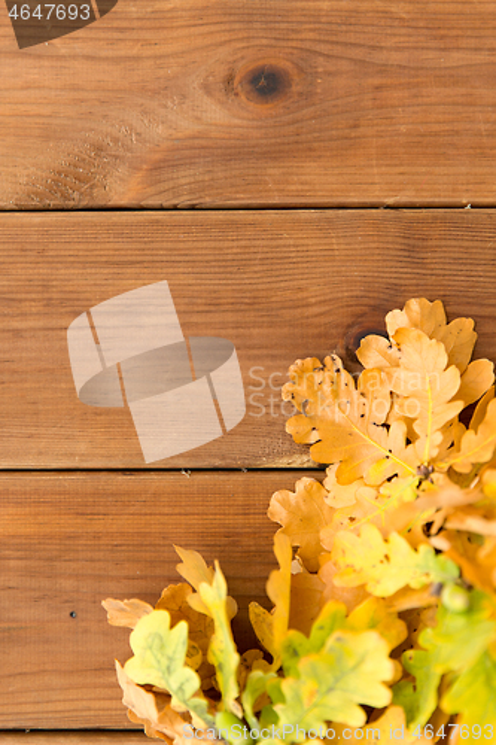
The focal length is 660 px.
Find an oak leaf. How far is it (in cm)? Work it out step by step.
Location: (222, 639)
Opposite edges: (216, 562), (233, 712)
Size in the image = √((233 − 216)² + (712 − 562)²) = 151 px
Physical size ≈ 6.0 cm
Depth = focal length × physical size / size in the image = 660 × 6.0 / 151 = 26.2 cm
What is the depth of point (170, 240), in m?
0.326
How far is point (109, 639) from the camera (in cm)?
32.2
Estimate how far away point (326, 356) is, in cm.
31.8
